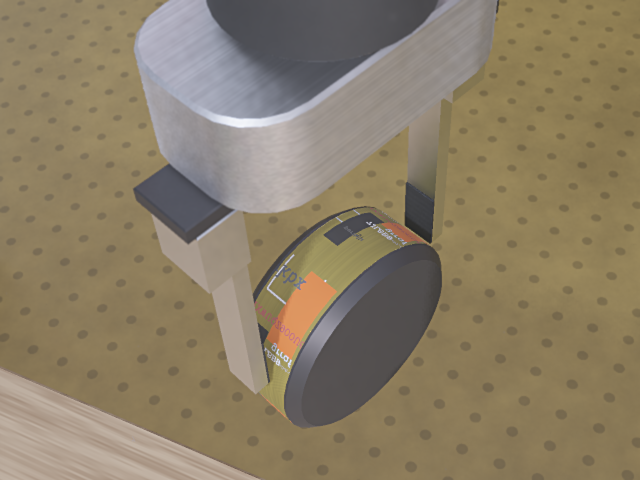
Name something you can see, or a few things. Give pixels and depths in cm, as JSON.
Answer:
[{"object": "can", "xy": [343, 313], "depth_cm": 34.3}]

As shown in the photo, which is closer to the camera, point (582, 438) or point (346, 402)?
point (346, 402)

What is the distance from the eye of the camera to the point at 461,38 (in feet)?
0.89

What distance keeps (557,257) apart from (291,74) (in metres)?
1.34

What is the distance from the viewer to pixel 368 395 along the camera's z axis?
0.40 meters

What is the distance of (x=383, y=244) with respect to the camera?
0.36 meters

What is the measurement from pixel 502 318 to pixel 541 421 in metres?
0.17

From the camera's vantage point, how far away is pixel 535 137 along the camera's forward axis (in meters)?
1.69

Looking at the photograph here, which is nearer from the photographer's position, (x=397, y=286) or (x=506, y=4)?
(x=397, y=286)

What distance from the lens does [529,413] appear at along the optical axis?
1353mm

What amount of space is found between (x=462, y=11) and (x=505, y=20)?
5.593 ft

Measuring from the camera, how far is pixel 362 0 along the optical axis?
22.9 cm

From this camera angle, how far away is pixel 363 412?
136.4 cm

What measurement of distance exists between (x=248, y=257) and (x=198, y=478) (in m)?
0.27

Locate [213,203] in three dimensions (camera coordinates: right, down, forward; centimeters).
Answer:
(-2.8, -1.0, 26.4)

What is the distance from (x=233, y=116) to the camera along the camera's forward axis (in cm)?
23.5

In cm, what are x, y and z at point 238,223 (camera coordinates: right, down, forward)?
(-2.3, -0.5, 27.5)

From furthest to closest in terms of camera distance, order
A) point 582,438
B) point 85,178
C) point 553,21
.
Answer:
point 553,21
point 85,178
point 582,438
